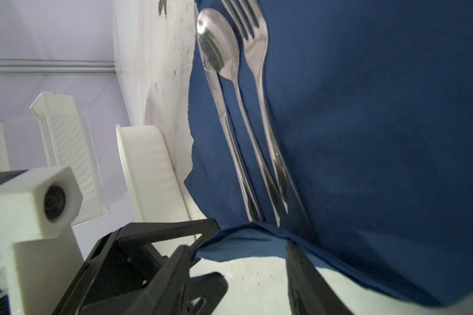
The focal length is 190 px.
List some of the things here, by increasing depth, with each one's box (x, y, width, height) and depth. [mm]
- silver spoon: [197, 8, 88, 218]; 126 mm
- silver knife: [193, 2, 72, 220]; 150 mm

